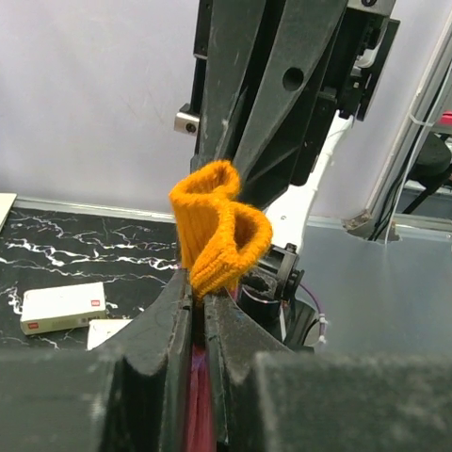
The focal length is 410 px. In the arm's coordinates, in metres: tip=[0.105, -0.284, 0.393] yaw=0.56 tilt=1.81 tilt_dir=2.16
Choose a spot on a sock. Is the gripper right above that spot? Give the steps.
Sock: pixel (224, 228)
Spot straight below the gripper: (197, 278)
Error right in the image ≈ 0.005 m
Error up in the image ≈ -0.010 m (measured in the arm's xy plane; from this camera angle, the point appears above the landing spot)
Image right, in the arm's axes = (cos(yaw), sin(yaw)) = (cos(0.56), sin(0.56)) = (0.847, 0.531)
Image up, in the arm's axes = (-sin(yaw), cos(yaw)) = (-0.531, 0.847)
Move = error right · image right + error up · image up = 0.005 · (0.847, 0.531) + (-0.010) · (-0.531, 0.847) = (0.010, -0.006) m
New position = tip + move = (0.105, -0.284) + (0.010, -0.006) = (0.115, -0.290) m
Distance to move = √(0.010² + (-0.006)²) = 0.012 m
Lined up (within 0.02 m)? 0.012 < 0.02, so yes
